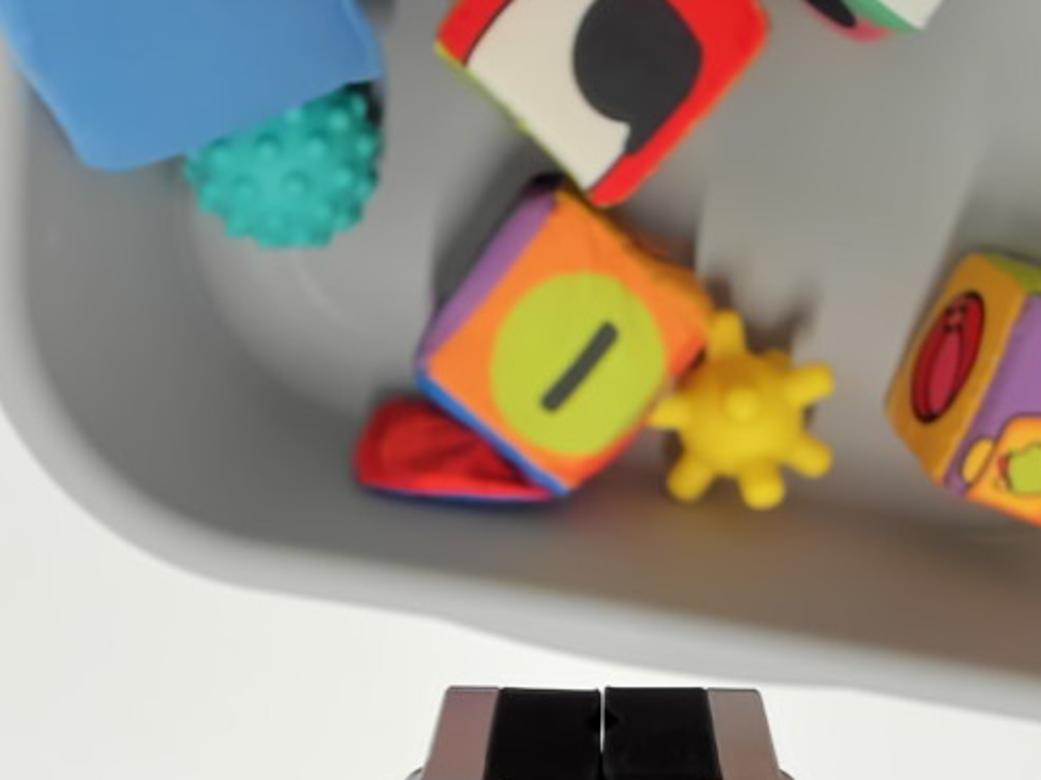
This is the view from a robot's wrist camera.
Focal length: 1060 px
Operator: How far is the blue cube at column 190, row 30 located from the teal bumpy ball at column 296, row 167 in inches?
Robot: 2.4
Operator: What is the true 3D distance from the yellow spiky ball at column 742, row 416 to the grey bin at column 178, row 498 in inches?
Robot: 7.7
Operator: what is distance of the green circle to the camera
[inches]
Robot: 14.4
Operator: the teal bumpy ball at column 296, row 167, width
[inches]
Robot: 2.5
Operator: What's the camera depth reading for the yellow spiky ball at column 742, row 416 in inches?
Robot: 15.0
